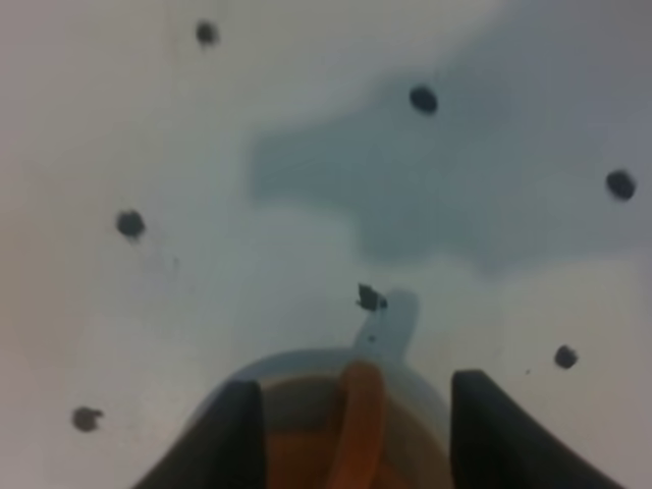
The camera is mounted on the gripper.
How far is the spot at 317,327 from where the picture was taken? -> 8 in
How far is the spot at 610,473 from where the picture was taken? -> 9 in
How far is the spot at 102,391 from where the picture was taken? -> 9 in
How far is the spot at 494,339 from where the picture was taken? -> 8 in
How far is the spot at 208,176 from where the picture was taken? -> 8 in
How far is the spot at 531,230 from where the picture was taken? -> 8 in
